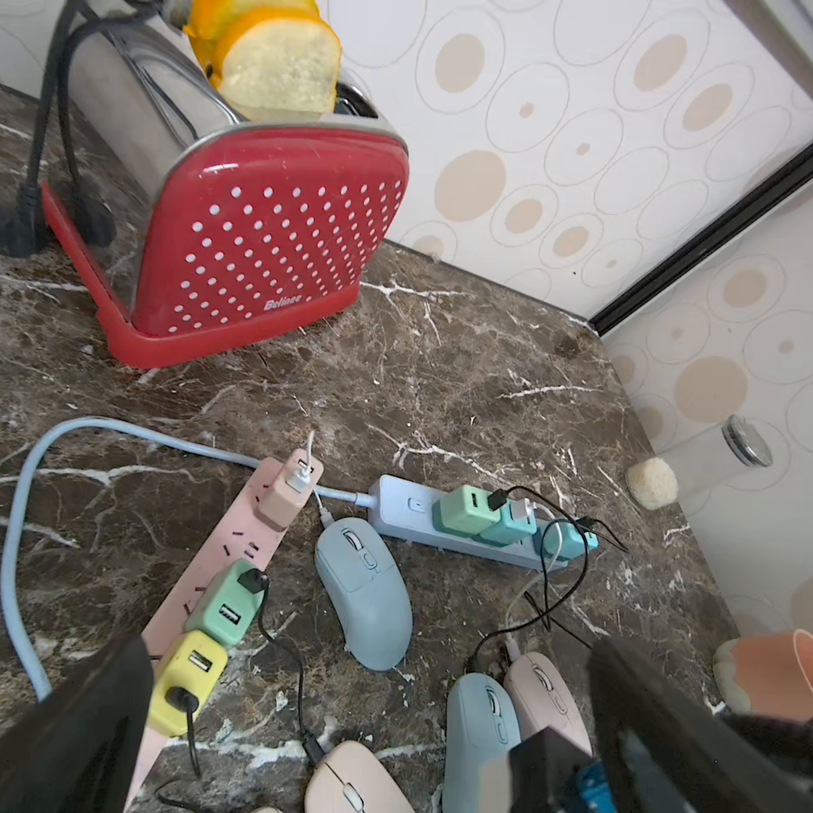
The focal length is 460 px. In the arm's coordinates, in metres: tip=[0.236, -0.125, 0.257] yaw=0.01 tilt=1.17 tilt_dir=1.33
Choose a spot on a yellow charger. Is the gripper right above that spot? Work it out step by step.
Yellow charger: at (190, 667)
Going straight down, the gripper lands at: (180, 724)
Gap right in the picture ≈ -0.001 m
Gap up in the picture ≈ 0.023 m
Picture right, in the arm's axes = (cos(yaw), sin(yaw)) = (cos(0.01), sin(0.01)) = (1.000, 0.010)
Picture up, in the arm's axes = (-sin(yaw), cos(yaw)) = (-0.010, 1.000)
Move = gap right · picture right + gap up · picture up = -0.001 · (1.000, 0.010) + 0.023 · (-0.010, 1.000) = (-0.001, 0.023) m
Target = tip + move = (0.236, -0.125) + (-0.001, 0.023) = (0.235, -0.102) m
Length of the move = √((-0.001)² + 0.023²) = 0.023 m
Lined up (within 0.02 m)? 0.023 ≥ 0.02, so no
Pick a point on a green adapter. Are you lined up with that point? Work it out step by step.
Green adapter: at (227, 608)
Going straight down, the gripper lands at: (180, 724)
Gap right in the picture ≈ 0.014 m
Gap up in the picture ≈ 0.051 m
Picture right, in the arm's axes = (cos(yaw), sin(yaw)) = (cos(0.01), sin(0.01)) = (1.000, 0.010)
Picture up, in the arm's axes = (-sin(yaw), cos(yaw)) = (-0.010, 1.000)
Move = gap right · picture right + gap up · picture up = 0.014 · (1.000, 0.010) + 0.051 · (-0.010, 1.000) = (0.013, 0.051) m
Target = tip + move = (0.236, -0.125) + (0.013, 0.051) = (0.249, -0.074) m
Length of the move = √(0.013² + 0.051²) = 0.053 m
Lined up (within 0.02 m)? 0.053 ≥ 0.02, so no
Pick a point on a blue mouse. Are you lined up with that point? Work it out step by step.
Blue mouse: at (353, 560)
Going straight down, the gripper lands at: (180, 724)
Gap right in the picture ≈ 0.114 m
Gap up in the picture ≈ 0.105 m
Picture right, in the arm's axes = (cos(yaw), sin(yaw)) = (cos(0.01), sin(0.01)) = (1.000, 0.010)
Picture up, in the arm's axes = (-sin(yaw), cos(yaw)) = (-0.010, 1.000)
Move = gap right · picture right + gap up · picture up = 0.114 · (1.000, 0.010) + 0.105 · (-0.010, 1.000) = (0.113, 0.106) m
Target = tip + move = (0.236, -0.125) + (0.113, 0.106) = (0.349, -0.019) m
Length of the move = √(0.113² + 0.106²) = 0.155 m
Lined up (within 0.02 m)? 0.155 ≥ 0.02, so no
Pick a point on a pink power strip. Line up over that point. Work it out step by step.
Pink power strip: at (240, 537)
Going straight down, the gripper lands at: (180, 724)
Gap right in the picture ≈ 0.026 m
Gap up in the picture ≈ 0.107 m
Picture right, in the arm's axes = (cos(yaw), sin(yaw)) = (cos(0.01), sin(0.01)) = (1.000, 0.010)
Picture up, in the arm's axes = (-sin(yaw), cos(yaw)) = (-0.010, 1.000)
Move = gap right · picture right + gap up · picture up = 0.026 · (1.000, 0.010) + 0.107 · (-0.010, 1.000) = (0.025, 0.107) m
Target = tip + move = (0.236, -0.125) + (0.025, 0.107) = (0.261, -0.018) m
Length of the move = √(0.025² + 0.107²) = 0.110 m
Lined up already (within 0.02 m)? 0.110 ≥ 0.02, so no
